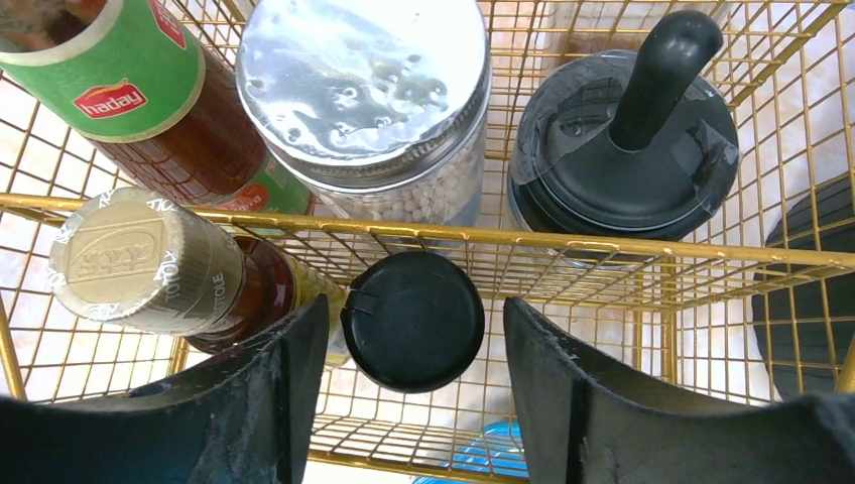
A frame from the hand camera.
[request] In a horizontally flipped copy of this photo, which side would the silver-lidded jar be on compared with the black pump bottle at (x=625, y=151), left or right?
[reply] Right.
[request] With y pointing up, when moving the mouse from the silver-lidded jar to the black-capped bottle at (x=413, y=303), is the vertical offset positive or negative?
[reply] Negative.
[request] Say someone nudges the black pump bottle at (x=625, y=151) straight away from the middle of the picture. Would it slide left or right?
[reply] Right.
[request] Trimming the picture strip by strip from its bottom, does the black-capped bottle at (x=413, y=303) survive longer than the silver-lidded jar?
[reply] No.
[request] After rotating the image 360 degrees, does the black-capped bottle at (x=413, y=303) appear to the left of the green-labelled sauce bottle at (x=151, y=91)?
[reply] No.
